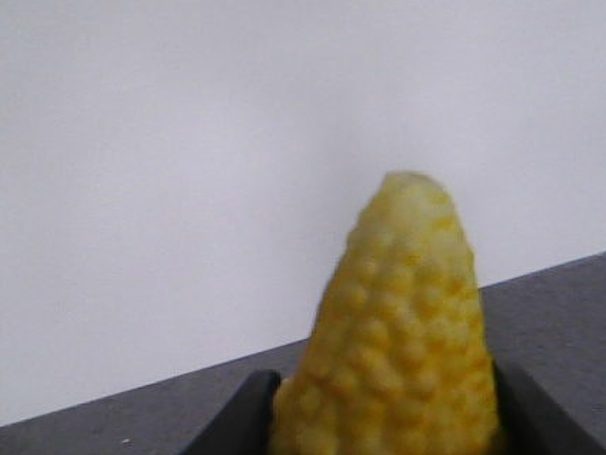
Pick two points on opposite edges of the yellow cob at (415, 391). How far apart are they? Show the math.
Physical span ≈ 3.1 cm
Edge pixels: (279, 391), (493, 391)
Span in pixels = 493 - 279 = 214 px
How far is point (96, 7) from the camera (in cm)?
39.1
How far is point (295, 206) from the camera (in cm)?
52.1
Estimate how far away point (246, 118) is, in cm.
45.9
